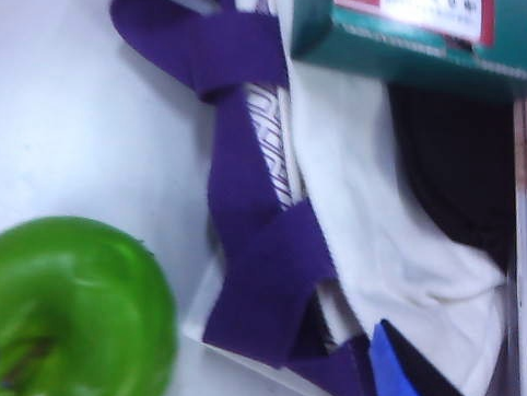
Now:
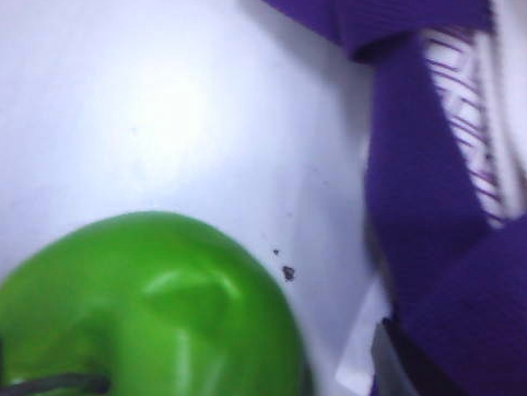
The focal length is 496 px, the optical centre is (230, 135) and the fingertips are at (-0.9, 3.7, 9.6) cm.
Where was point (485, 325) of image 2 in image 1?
[274, 267]
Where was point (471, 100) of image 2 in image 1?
[274, 130]
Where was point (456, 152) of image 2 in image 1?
[263, 164]
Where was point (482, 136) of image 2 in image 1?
[280, 153]
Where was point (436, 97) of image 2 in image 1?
[253, 128]
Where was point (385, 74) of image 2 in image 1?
[223, 112]
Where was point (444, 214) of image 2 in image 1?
[255, 203]
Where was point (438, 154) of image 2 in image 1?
[253, 165]
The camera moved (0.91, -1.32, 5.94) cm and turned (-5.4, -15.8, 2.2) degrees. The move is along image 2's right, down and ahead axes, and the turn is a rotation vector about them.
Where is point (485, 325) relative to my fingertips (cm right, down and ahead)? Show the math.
Match in image 1: (274, 267)
Lens distortion: small
Without the rotation = (274, 267) rotated by (5.4, 15.8, -2.2) degrees = (421, 220)
Disparity in y = 220 - 325 = -105 px
Pixels from centre = 220 - 135 = 85 px
Depth = (focal length * move down - pixels from centre * move ahead) / disparity = (496 * (-1.32) - 85 * 5.94) / (-105) = (-654.72 - 504.9) / (-105) = -1159.62 / (-105) = 11.0 cm
Right of the camera = (x - centre x) * depth / focal length = (485 - 230) * 11.0 / 496 = 5.7 cm
Down from the camera = (y - centre y) * depth / focal length = (325 - 135) * 11.0 / 496 = 4.2 cm
From the fingertips = (right, down, depth) - fingertips = (5.7, 4.2, 11.0) - (-0.9, 3.7, 9.6) = (6.6, 0.5, 1.4) cm
Would closing now pinch that exact spot? no
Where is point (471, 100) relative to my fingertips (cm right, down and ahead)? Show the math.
Match in image 1: (274, 130)
Lens distortion: small
Without the rotation = (274, 130) rotated by (5.4, 15.8, -2.2) degrees = (419, 76)
Disparity in x = 419 - 471 = -52 px
Pixels from centre = 419 - 230 = 189 px
Depth = (focal length * move right - pixels from centre * move ahead) / disparity = (496 * 0.91 - 189 * 5.94) / (-52) = (451.36 - 1122.66) / (-52) = -671.3 / (-52) = 12.9 cm
Right of the camera = (x - centre x) * depth / focal length = (471 - 230) * 12.9 / 496 = 6.3 cm
Down from the camera = (y - centre y) * depth / focal length = (100 - 135) * 12.9 / 496 = -0.9 cm
From the fingertips = (right, down, depth) - fingertips = (6.3, -0.9, 12.9) - (-0.9, 3.7, 9.6) = (7.2, -4.6, 3.3) cm
Would closing now pinch that exact spot? no
